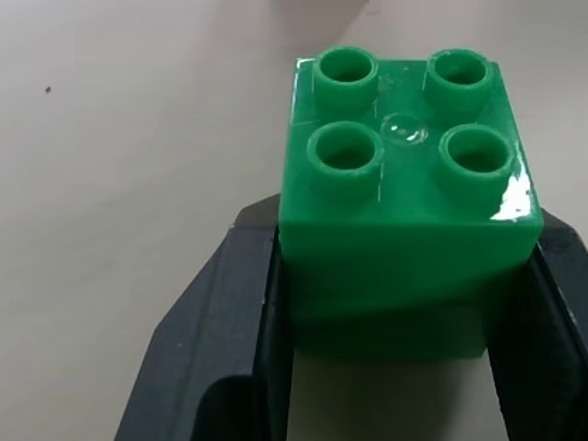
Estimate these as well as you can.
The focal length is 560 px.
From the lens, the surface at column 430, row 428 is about eighty-eight millimetres away.
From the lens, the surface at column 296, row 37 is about one hundred sixty-two millimetres away.
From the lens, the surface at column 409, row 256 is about sixty-nine millimetres away.
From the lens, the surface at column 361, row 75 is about eighty-two millimetres away.
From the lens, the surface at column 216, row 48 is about one hundred fifty-nine millimetres away.
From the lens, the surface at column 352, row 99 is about seventy-five millimetres away.
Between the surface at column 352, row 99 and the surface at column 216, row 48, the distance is ninety-five millimetres.
